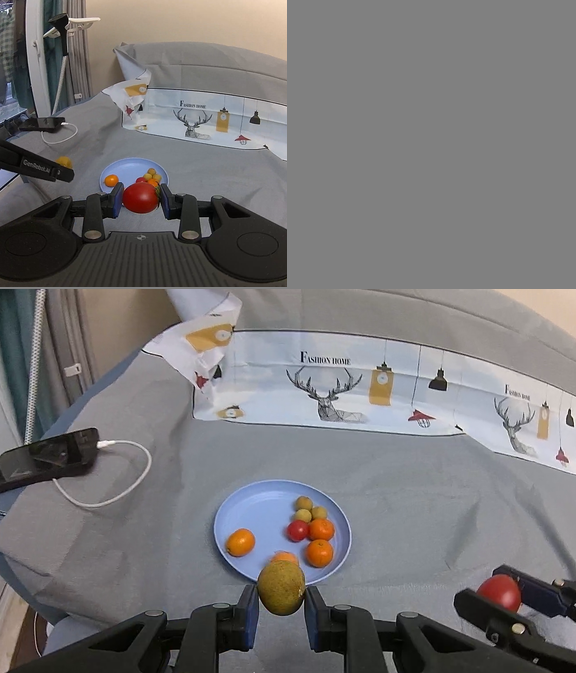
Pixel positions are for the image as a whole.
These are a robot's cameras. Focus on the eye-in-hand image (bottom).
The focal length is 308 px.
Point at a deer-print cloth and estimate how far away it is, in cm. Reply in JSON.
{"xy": [333, 391], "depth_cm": 72.9}
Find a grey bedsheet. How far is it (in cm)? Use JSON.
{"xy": [416, 507], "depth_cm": 51.3}
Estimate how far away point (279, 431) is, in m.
0.631
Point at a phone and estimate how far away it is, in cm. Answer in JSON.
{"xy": [44, 459], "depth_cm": 27.3}
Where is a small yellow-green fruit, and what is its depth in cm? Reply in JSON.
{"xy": [282, 588], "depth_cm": 13.4}
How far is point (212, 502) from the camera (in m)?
0.480
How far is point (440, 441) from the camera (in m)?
0.653
